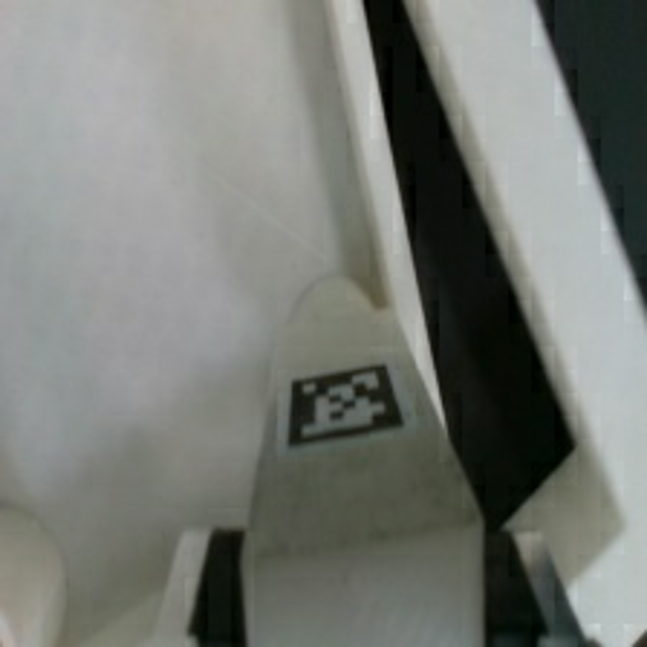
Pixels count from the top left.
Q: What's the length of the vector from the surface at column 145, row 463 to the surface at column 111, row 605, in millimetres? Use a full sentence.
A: Between the surface at column 145, row 463 and the surface at column 111, row 605, the distance is 32 mm.
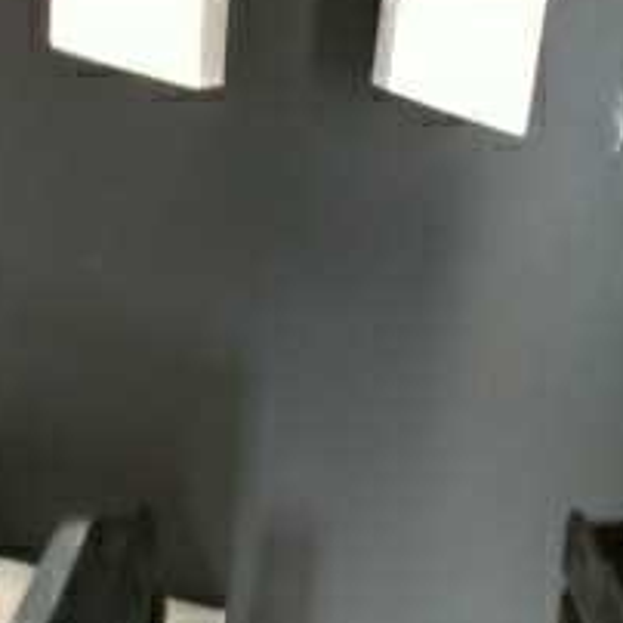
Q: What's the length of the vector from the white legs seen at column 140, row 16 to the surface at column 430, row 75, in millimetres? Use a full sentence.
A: Between the white legs seen at column 140, row 16 and the surface at column 430, row 75, the distance is 60 mm.
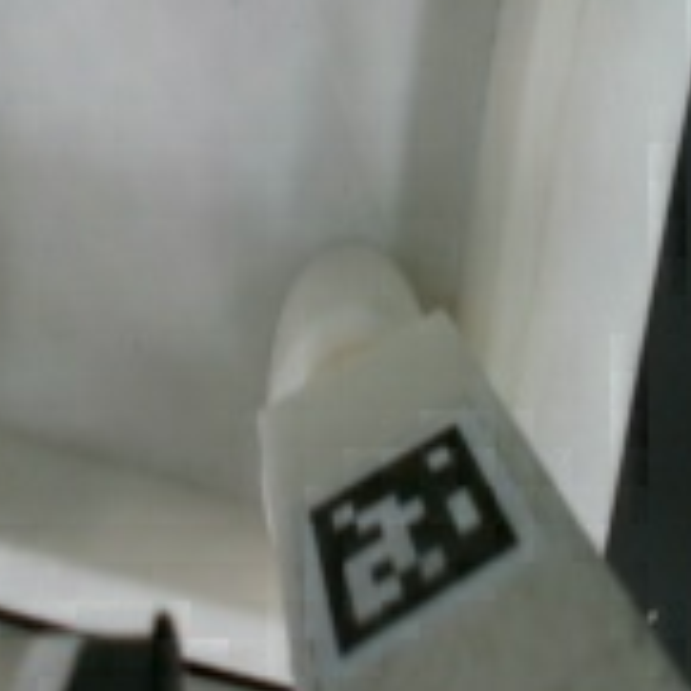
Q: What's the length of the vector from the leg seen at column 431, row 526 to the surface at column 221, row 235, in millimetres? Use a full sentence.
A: Between the leg seen at column 431, row 526 and the surface at column 221, row 235, the distance is 76 mm.
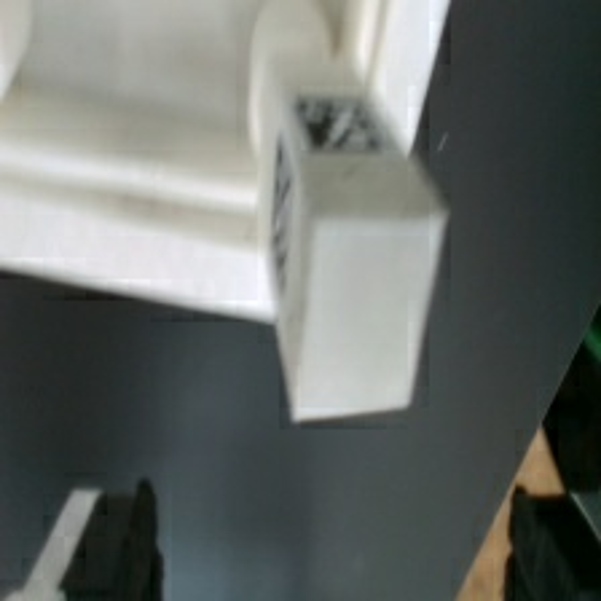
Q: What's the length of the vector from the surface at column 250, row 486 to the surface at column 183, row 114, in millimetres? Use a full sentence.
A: Between the surface at column 250, row 486 and the surface at column 183, row 114, the distance is 163 mm.
